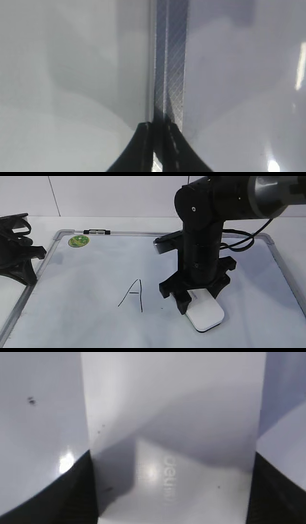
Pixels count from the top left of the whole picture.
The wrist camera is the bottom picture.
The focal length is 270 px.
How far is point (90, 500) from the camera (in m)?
0.098
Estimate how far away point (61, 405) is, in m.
0.130
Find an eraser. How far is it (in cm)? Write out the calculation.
Position in the image: (172, 396)
Endpoints: (87, 418), (259, 418)
Size in pixels = 259 - 87 = 172 px
True size ~ 6.0 cm
Distance = focal length * true size / size in pixels = 270 * 6.0 / 172 = 9.4 cm
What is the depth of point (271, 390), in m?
0.133
